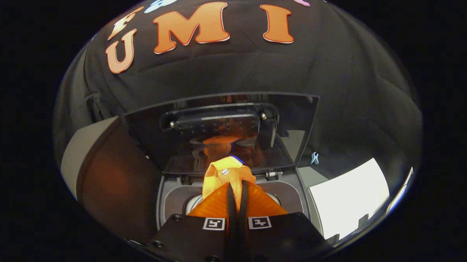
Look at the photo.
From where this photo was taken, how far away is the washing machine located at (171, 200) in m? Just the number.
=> 0.25
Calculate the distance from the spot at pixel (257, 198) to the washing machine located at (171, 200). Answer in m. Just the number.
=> 0.28
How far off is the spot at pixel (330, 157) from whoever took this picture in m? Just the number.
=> 0.93
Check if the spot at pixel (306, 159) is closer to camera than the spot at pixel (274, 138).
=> no
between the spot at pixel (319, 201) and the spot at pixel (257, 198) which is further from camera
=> spot at pixel (319, 201)
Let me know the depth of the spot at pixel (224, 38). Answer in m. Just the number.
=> 0.41
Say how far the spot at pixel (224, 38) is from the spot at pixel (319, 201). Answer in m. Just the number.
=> 0.77
